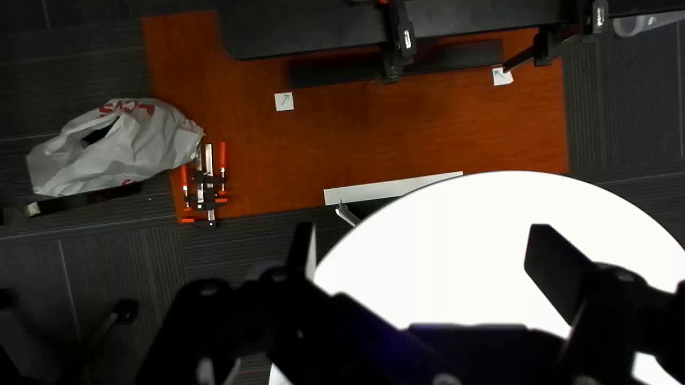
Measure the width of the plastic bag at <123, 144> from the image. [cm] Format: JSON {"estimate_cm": 21.1}
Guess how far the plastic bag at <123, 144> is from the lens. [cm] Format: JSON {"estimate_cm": 89.6}
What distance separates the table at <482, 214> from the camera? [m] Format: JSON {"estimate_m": 0.476}
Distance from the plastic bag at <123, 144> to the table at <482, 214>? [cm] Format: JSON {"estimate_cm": 80.4}
